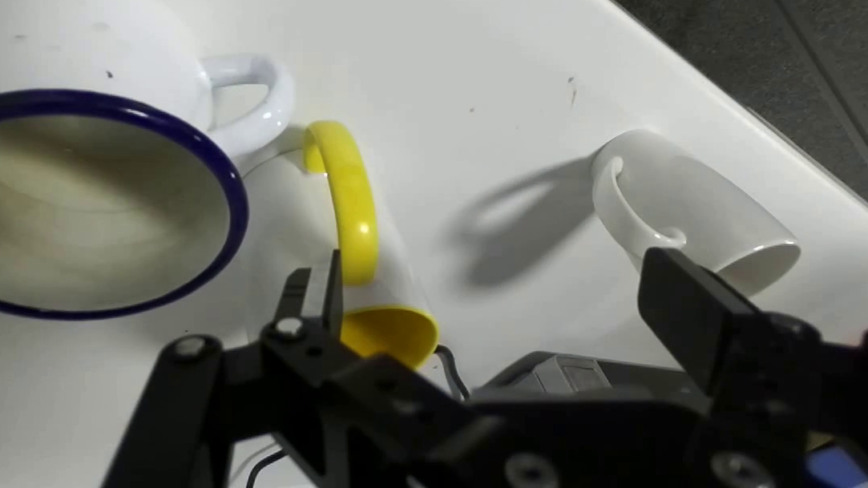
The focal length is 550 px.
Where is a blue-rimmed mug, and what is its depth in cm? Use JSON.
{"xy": [66, 143], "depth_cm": 21.4}
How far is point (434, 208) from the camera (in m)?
0.329
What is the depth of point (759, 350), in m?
0.103
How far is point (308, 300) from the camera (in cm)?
12.9
